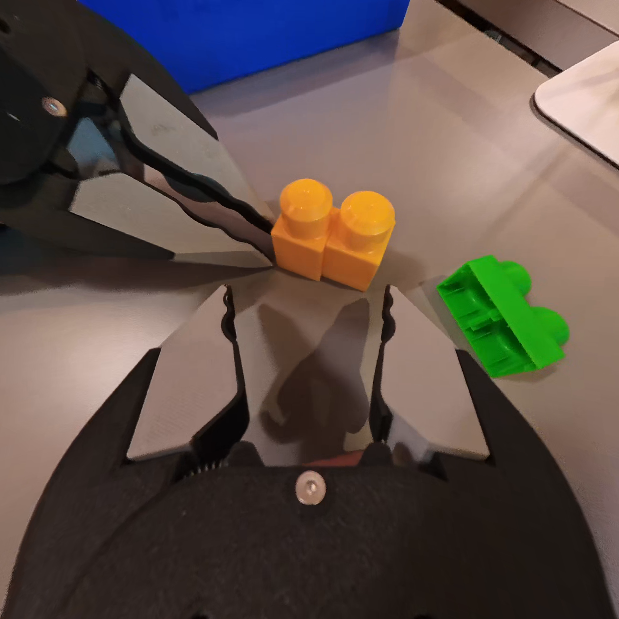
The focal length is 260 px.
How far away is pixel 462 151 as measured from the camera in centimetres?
21.7

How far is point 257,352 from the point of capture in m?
0.161

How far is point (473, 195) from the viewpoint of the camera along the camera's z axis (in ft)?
0.660

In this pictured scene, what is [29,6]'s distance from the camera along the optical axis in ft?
0.293

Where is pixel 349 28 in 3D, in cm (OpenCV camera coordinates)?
(3.9, -27.0, 24.9)

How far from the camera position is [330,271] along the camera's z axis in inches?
6.53

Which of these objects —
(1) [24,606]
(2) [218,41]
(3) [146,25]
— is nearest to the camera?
(1) [24,606]

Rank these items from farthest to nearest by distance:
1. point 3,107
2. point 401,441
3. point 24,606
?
point 3,107 > point 401,441 > point 24,606

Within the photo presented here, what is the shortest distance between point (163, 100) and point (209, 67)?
6.22 inches

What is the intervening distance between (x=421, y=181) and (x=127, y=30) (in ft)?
0.785

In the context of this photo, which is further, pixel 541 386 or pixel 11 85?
pixel 541 386

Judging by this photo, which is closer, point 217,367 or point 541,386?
point 217,367

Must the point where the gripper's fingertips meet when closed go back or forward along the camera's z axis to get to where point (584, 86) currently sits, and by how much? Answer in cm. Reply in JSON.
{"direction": "forward", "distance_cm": 8.5}

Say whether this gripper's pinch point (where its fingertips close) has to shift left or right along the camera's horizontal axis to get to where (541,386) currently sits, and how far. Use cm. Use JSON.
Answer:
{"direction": "right", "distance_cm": 13.8}

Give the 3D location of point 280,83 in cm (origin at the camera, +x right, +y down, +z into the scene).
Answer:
(-2.7, -21.4, 24.5)

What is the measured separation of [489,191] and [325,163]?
13.0 centimetres

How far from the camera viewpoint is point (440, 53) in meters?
0.261

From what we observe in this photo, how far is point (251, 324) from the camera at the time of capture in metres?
0.167

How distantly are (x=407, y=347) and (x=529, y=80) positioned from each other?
329 millimetres

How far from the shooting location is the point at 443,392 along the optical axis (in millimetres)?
73

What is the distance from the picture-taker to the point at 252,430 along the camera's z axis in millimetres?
146

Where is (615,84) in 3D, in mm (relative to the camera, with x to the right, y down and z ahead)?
(280, -206, 238)

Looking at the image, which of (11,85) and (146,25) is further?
(146,25)

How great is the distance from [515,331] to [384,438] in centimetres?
10.3

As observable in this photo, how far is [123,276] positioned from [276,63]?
243mm

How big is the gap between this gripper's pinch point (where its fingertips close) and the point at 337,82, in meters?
0.223

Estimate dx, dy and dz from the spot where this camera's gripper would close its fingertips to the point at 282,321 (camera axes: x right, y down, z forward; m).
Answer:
(-0.017, 0.023, 0.015)
